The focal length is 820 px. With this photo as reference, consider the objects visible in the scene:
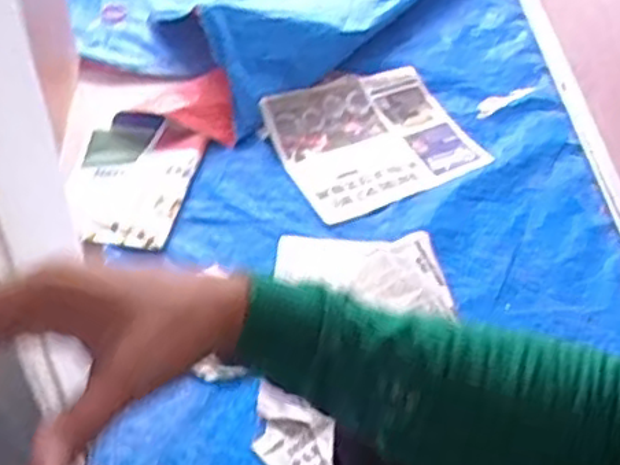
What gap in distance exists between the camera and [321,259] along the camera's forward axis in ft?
3.98

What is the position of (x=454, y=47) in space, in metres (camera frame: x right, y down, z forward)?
(0.268, -0.343, 1.513)

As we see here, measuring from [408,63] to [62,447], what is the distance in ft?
4.08

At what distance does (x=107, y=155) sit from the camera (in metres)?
1.33

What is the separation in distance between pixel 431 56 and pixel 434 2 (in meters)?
0.14

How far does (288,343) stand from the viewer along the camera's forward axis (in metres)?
0.42

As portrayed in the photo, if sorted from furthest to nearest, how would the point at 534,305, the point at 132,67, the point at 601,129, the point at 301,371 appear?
1. the point at 132,67
2. the point at 601,129
3. the point at 534,305
4. the point at 301,371

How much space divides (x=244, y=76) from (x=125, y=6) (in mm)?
389

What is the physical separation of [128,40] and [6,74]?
0.80 m

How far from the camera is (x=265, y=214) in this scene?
1262 mm

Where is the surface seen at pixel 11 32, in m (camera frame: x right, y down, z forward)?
(-0.276, -0.185, 0.762)

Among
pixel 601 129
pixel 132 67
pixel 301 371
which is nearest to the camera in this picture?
pixel 301 371

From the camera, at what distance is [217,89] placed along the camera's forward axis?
4.552 feet

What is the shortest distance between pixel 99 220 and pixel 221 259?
0.20 meters

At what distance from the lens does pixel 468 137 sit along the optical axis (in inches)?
53.99

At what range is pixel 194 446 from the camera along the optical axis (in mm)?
983

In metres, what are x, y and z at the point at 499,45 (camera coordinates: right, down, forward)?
(0.359, -0.352, 1.538)

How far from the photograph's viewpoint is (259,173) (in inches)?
52.21

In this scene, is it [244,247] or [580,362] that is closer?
[580,362]

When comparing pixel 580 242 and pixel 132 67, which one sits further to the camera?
pixel 132 67

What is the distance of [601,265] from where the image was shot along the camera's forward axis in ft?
3.96

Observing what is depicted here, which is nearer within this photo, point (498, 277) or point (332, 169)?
point (498, 277)

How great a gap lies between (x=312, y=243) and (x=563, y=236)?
0.39 metres
